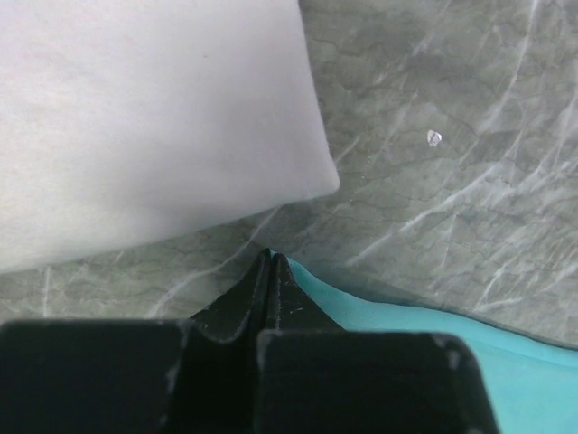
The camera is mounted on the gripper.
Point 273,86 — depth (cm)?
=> Approx. 8.8 cm.
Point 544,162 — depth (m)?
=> Approx. 0.164 m.
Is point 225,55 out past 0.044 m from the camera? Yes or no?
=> Yes.
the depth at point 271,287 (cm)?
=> Approx. 10.6 cm.
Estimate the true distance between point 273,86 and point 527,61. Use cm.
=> Approx. 12.1 cm.
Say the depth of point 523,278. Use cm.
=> Approx. 18.8 cm.
